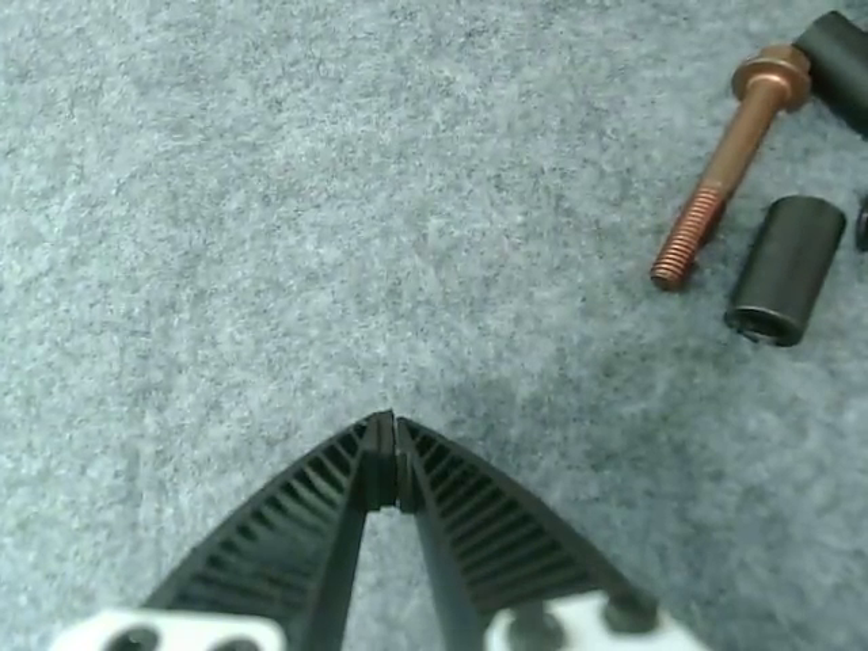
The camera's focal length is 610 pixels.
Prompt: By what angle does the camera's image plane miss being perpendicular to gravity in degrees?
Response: around 23°

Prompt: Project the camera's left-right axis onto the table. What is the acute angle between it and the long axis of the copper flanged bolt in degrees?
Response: around 63°

